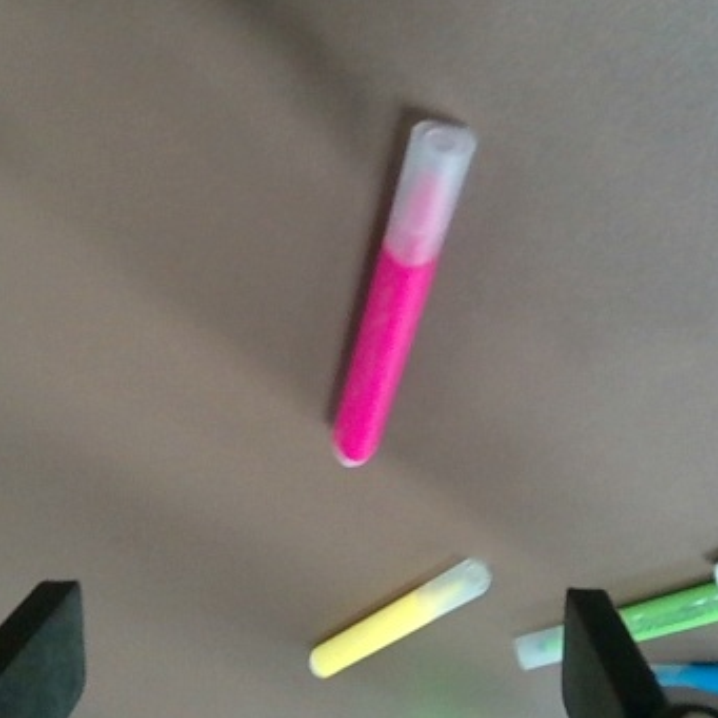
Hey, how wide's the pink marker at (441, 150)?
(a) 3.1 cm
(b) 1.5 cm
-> b
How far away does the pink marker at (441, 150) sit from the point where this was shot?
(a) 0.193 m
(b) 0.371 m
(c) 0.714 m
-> a
